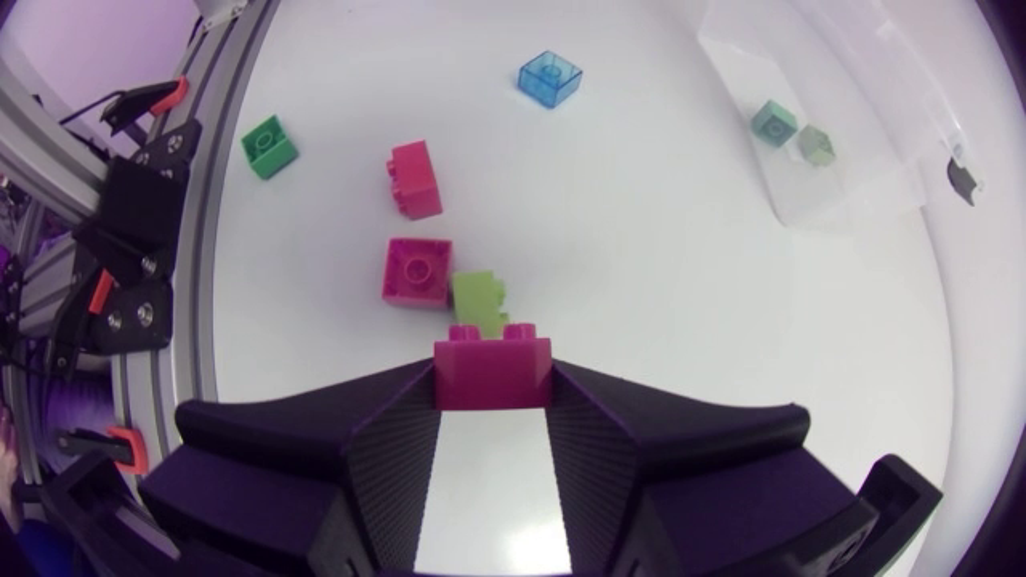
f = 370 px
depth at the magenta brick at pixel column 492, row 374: 3.6 inches
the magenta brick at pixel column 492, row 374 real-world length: 1.2 inches
